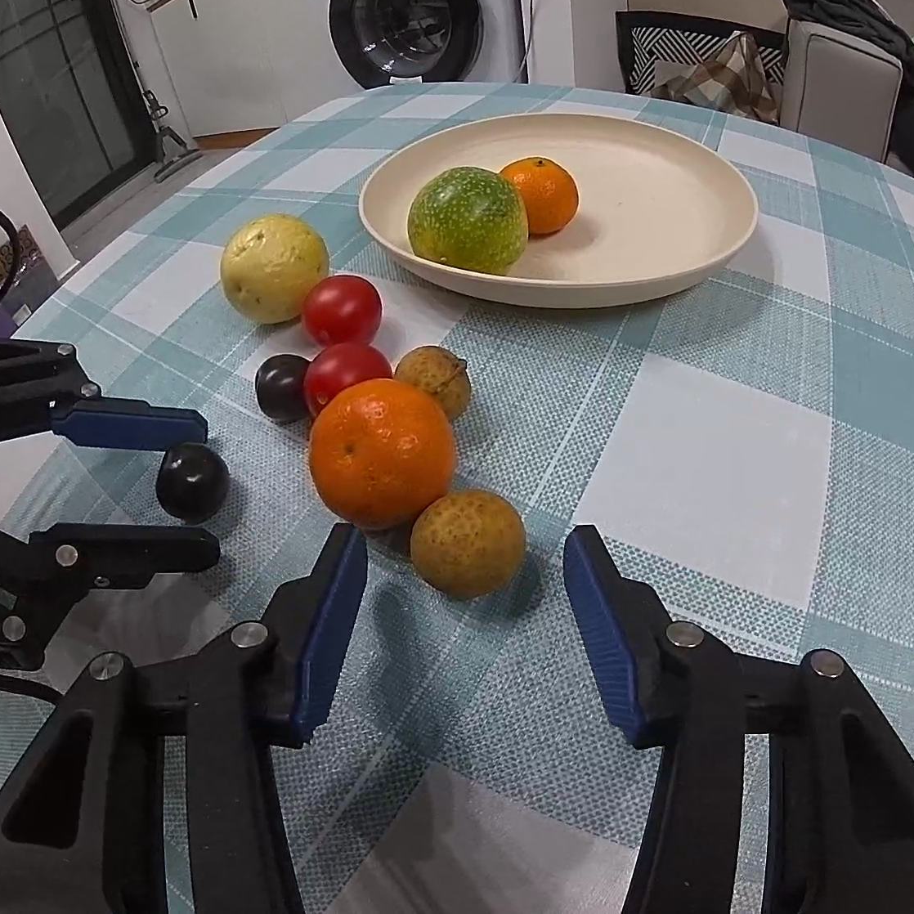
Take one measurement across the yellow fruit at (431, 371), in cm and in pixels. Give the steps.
Real size: about 2.4 cm
Edge pixels: (407, 353), (469, 399)
Apparent size = sqrt((469 - 407)^2 + (399 - 353)^2) = 77 px
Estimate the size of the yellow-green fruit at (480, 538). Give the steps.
Real size: about 2.8 cm
Edge pixels: (412, 562), (522, 525)
Apparent size = sqrt((522 - 412)^2 + (562 - 525)^2) = 116 px
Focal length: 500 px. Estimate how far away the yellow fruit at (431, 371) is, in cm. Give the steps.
Distance = focal length * real size / apparent size = 500 * 2.4 / 77 = 15.6 cm
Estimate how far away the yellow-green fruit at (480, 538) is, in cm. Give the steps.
Distance = focal length * real size / apparent size = 500 * 2.8 / 116 = 12.1 cm
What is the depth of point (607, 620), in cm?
8.5
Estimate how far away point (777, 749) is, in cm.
5.7
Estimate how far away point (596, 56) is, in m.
1.05
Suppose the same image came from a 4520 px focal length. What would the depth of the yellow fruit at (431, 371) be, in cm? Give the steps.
Distance = focal length * real size / apparent size = 4520 * 2.4 / 77 = 140.9 cm
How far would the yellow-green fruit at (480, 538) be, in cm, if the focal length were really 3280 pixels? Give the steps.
Distance = focal length * real size / apparent size = 3280 * 2.8 / 116 = 79.2 cm
